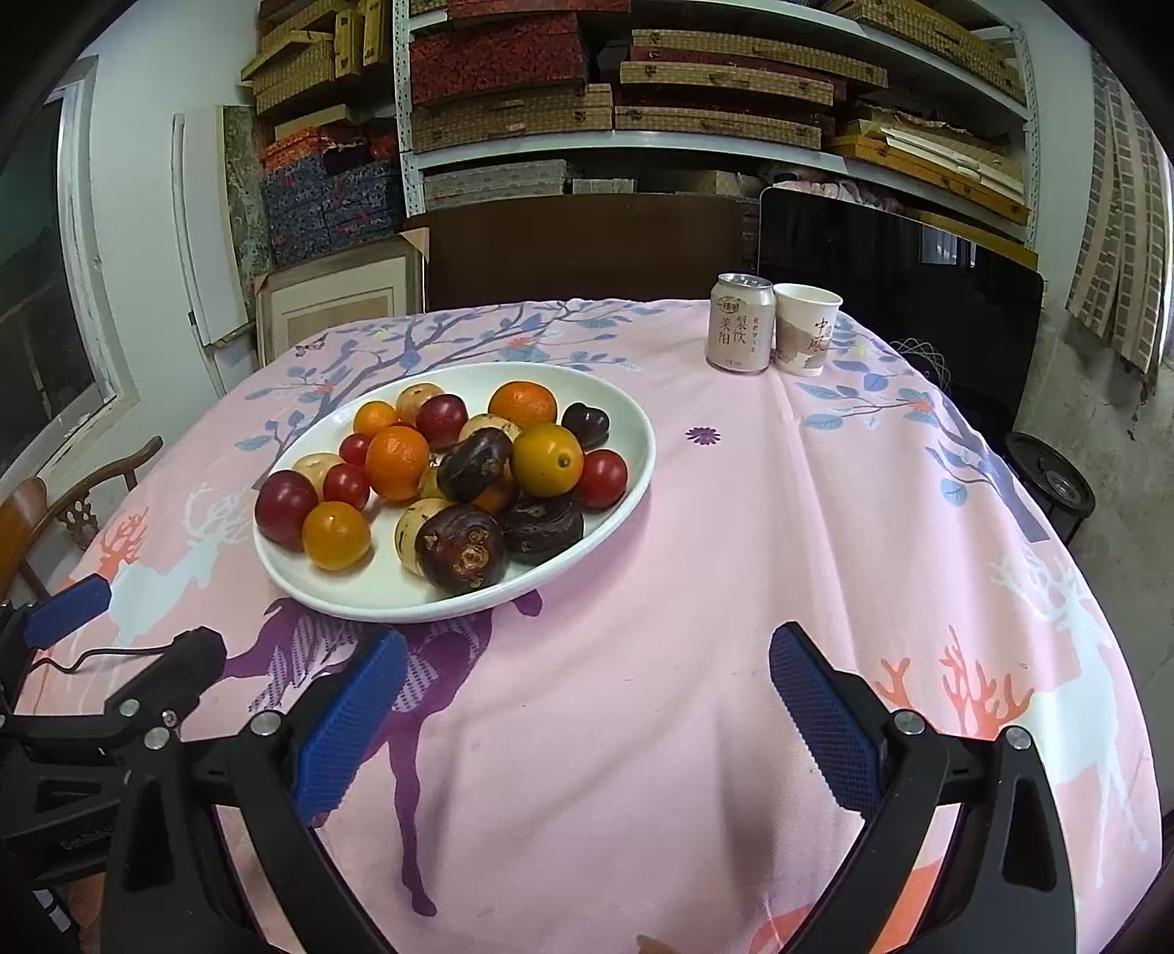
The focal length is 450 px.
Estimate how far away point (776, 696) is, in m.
0.170
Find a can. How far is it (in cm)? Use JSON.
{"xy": [739, 303], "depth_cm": 36.9}
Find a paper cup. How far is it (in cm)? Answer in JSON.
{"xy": [805, 312], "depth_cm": 36.7}
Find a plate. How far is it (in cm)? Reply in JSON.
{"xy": [381, 591], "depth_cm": 21.4}
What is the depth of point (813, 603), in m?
0.201
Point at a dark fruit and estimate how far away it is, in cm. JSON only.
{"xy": [458, 544], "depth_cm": 19.1}
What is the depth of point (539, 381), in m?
0.349
